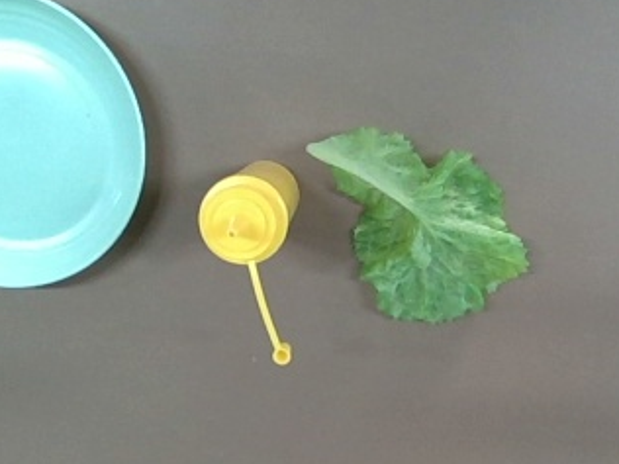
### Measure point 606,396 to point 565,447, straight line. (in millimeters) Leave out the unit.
51

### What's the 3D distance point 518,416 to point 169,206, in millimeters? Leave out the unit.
305

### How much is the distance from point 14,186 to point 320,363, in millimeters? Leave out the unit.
253

